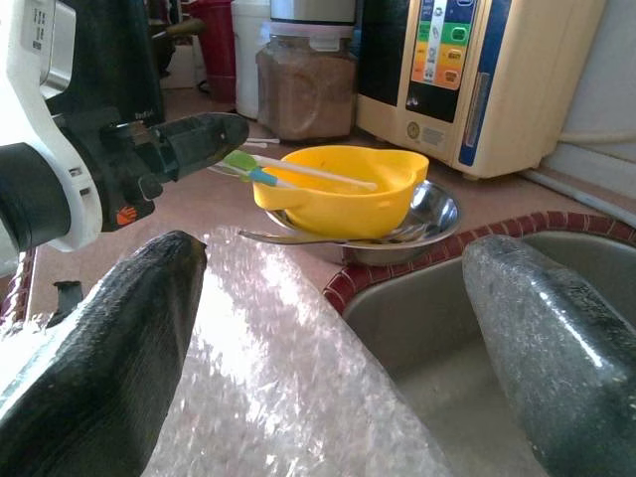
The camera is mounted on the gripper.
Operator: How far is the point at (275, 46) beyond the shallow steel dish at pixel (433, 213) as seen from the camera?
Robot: ~170 millimetres
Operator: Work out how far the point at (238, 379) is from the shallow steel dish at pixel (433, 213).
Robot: ~225 millimetres
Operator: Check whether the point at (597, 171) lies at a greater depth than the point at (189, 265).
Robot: yes
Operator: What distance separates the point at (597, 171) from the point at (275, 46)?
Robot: ~410 millimetres
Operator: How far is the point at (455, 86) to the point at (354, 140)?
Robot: ~180 millimetres
